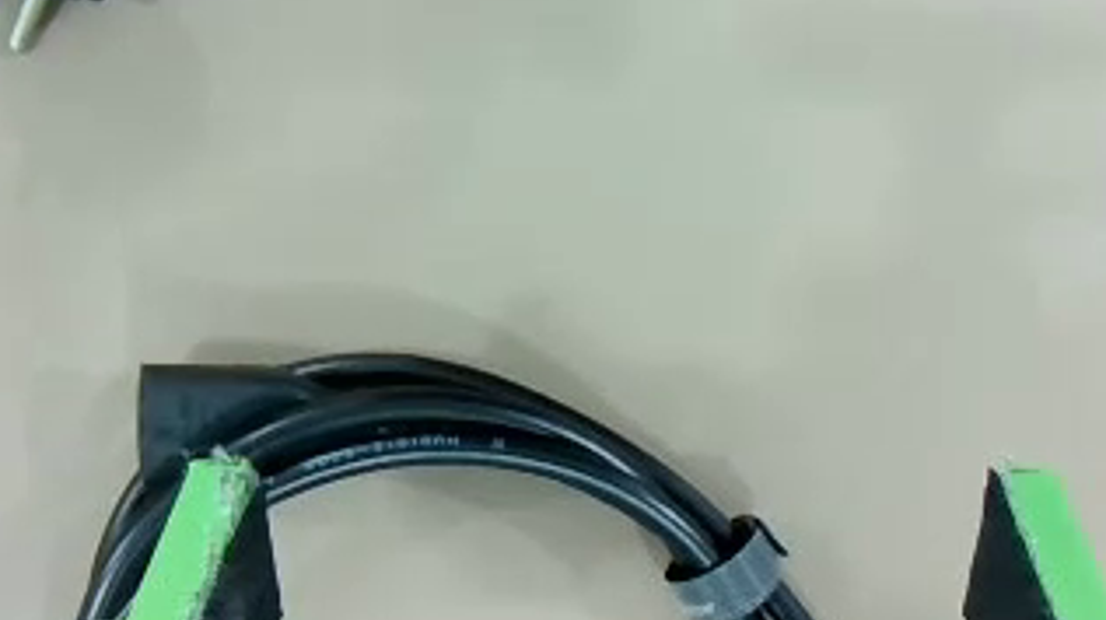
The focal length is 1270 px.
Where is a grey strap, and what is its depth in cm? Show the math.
Position in the image: (736, 586)
Edges: (688, 618), (776, 539)
Size in pixels = √((776 - 688)² + (618 - 539)²) = 118 px
Actual size ≈ 2.3 cm
Depth = focal length · actual size / size in pixels = 1270 · 2.3 / 118 = 24.8 cm
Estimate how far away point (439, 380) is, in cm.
24.3
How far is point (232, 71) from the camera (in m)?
0.25
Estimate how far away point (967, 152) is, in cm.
27.6
